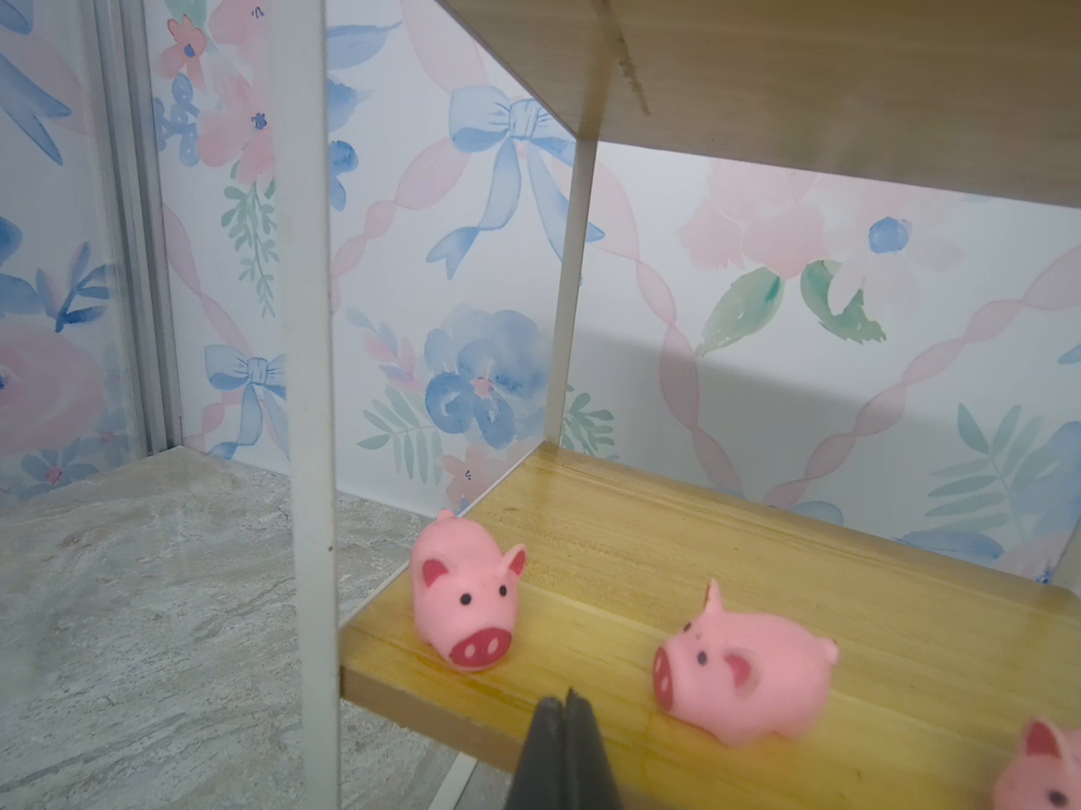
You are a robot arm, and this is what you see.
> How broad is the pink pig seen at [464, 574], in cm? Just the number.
3.0
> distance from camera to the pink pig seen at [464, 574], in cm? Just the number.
14.1
